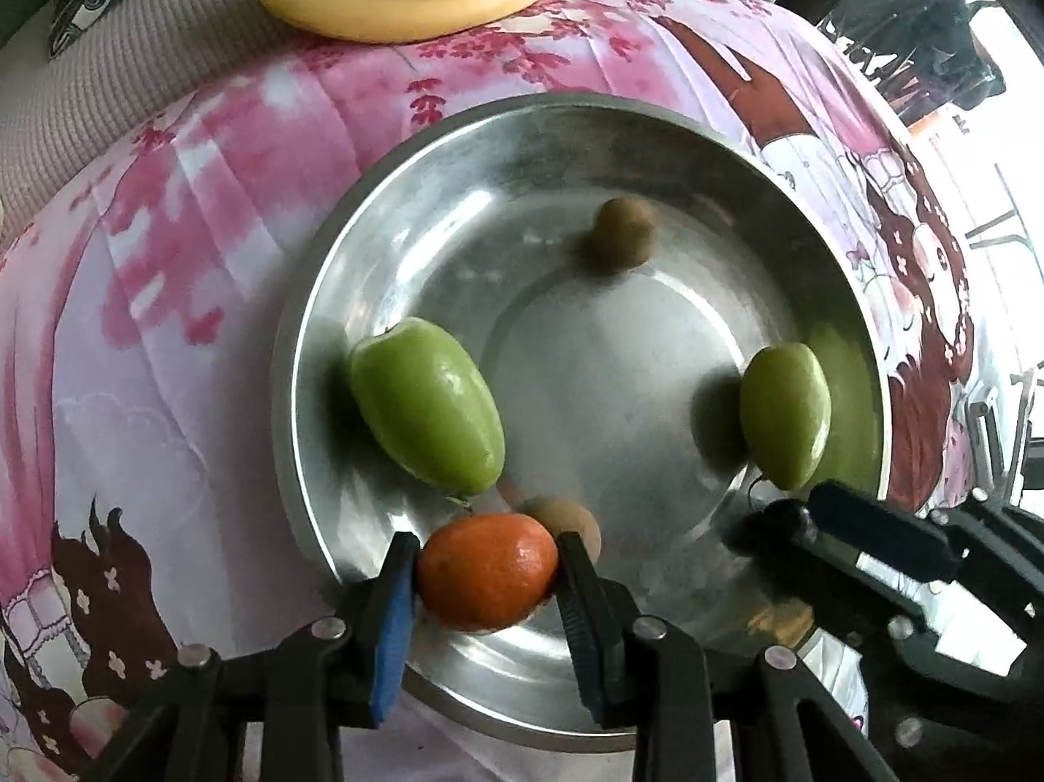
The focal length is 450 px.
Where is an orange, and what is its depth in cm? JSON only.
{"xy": [488, 572], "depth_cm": 9.9}
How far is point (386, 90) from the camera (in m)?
0.153
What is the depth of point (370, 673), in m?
0.070
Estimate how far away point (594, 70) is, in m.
0.165
